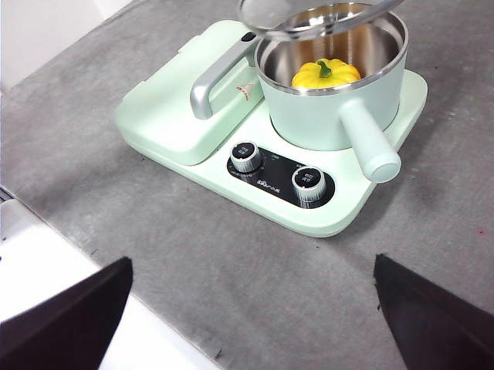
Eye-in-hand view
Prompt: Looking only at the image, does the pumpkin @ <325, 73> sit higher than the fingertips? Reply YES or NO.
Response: YES

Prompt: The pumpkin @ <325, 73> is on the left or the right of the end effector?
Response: right

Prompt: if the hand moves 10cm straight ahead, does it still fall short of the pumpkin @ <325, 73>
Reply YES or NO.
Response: YES

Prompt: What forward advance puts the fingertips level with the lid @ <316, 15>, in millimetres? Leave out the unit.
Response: 340

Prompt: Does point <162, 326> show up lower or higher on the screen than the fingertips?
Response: lower

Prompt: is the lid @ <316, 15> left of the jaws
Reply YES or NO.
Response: NO

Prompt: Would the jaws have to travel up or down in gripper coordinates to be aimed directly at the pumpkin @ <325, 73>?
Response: up

